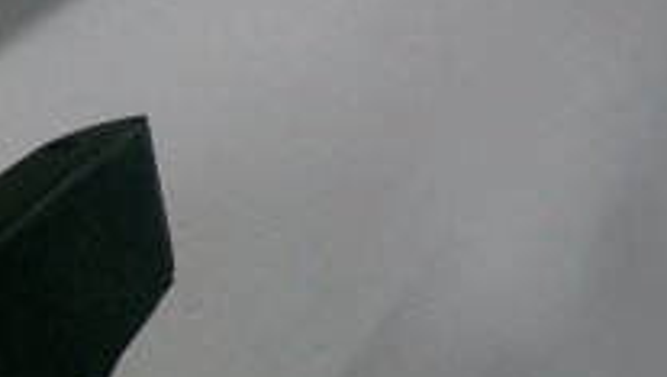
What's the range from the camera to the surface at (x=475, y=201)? Depth: 0.154 meters.
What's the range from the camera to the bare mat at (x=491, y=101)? Depth: 0.168 meters.
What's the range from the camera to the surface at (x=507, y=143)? Depth: 0.161 meters.
